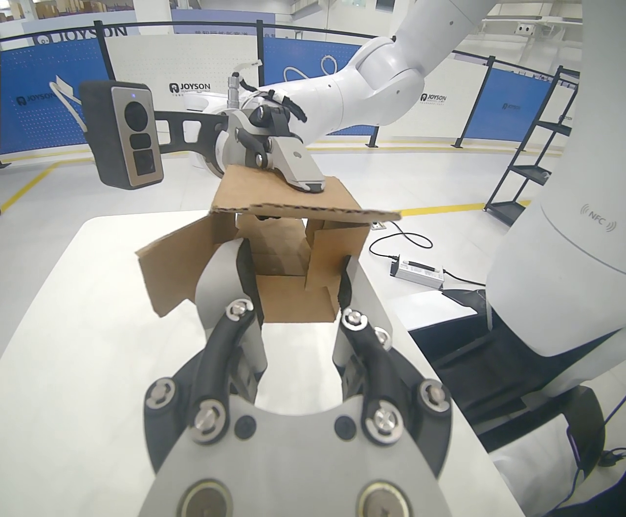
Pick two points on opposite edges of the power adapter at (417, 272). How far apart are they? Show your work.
True size ≈ 28.6 cm
Opposite edges: (390, 265), (443, 279)
Apparent size = sqrt((443 - 390)^2 + (279 - 265)^2) = 55 px
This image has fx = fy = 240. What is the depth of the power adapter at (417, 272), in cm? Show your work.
Distance = focal length * true size / apparent size = 240 * 28.6 / 55 = 124.8 cm
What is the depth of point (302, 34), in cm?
241.5
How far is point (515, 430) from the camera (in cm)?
55.9
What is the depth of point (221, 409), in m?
0.060
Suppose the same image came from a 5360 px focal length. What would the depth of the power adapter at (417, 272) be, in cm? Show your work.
Distance = focal length * true size / apparent size = 5360 * 28.6 / 55 = 2787.2 cm
